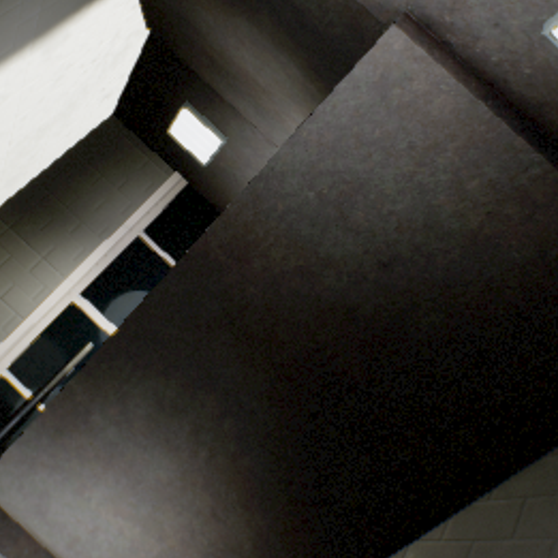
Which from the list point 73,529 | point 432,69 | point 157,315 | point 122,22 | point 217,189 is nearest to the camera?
point 432,69

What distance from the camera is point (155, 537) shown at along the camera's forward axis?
3.47 m

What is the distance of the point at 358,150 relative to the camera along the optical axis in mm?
2403

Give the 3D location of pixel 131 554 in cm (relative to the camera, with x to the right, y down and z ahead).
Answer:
(-73, 130, 356)

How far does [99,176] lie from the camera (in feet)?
21.2

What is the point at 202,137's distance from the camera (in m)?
6.15

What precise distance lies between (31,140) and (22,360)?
6.19ft

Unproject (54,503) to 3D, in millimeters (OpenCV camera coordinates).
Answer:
(-1118, 1067, 3552)

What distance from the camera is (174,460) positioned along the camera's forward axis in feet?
10.6

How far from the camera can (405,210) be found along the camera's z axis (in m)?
2.46

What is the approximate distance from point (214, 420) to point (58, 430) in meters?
0.81

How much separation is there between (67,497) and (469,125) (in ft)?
8.52

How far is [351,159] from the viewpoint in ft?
7.95

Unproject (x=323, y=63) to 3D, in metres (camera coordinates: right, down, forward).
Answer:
(0.20, -1.01, 3.04)

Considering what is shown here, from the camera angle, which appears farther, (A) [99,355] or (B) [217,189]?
(B) [217,189]

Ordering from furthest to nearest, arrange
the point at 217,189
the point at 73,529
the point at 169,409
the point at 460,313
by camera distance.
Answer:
1. the point at 217,189
2. the point at 73,529
3. the point at 169,409
4. the point at 460,313

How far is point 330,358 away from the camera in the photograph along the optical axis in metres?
2.81

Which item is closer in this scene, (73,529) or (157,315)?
(157,315)

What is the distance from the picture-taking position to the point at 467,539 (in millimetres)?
2803

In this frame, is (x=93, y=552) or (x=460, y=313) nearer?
(x=460, y=313)

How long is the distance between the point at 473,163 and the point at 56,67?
3210 millimetres

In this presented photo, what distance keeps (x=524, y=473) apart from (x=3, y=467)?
2423 millimetres

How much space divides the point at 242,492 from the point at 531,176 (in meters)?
1.86
